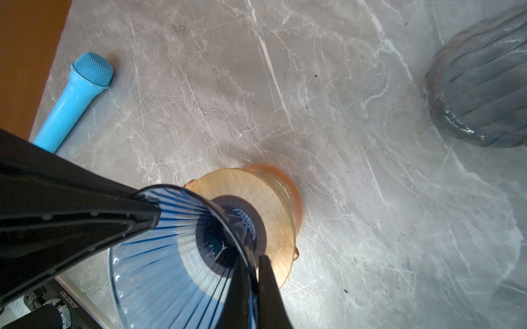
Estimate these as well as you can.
To center on the blue microphone, the arm must translate left.
Depth-wise, along the approach, the blue microphone lies in front of the fingers by 254mm.
In end-effector coordinates, the vertical delta from the gripper's pointing axis to the blue microphone is 74mm up.
